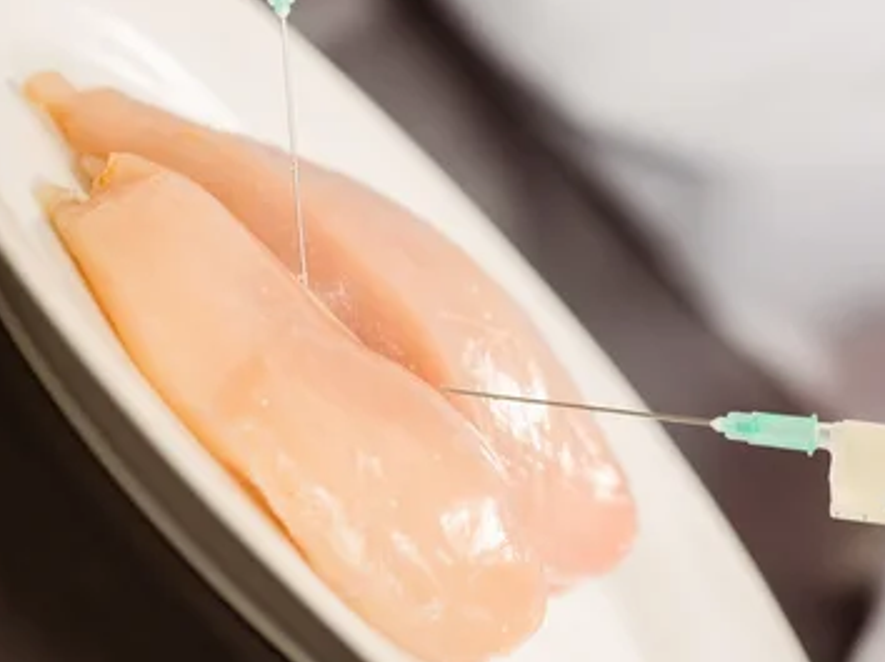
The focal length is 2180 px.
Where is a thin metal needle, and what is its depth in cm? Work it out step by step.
Location: (293, 141)
Edge pixels: (283, 16), (303, 286)
Size in the image = sqrt((303 - 283)^2 + (286 - 16)^2) = 271 px
Actual size ≈ 3.9 cm
Depth = focal length * actual size / size in the image = 2180 * 3.9 / 271 = 31.4 cm
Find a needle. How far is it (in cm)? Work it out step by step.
Location: (588, 408)
Edge pixels: (443, 390), (711, 423)
Size in the image = sqrt((711 - 443)^2 + (423 - 390)^2) = 270 px
Actual size ≈ 3.7 cm
Depth = focal length * actual size / size in the image = 2180 * 3.7 / 270 = 29.9 cm
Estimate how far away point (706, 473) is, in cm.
32.6
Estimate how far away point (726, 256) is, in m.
0.335
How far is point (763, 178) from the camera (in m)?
0.330
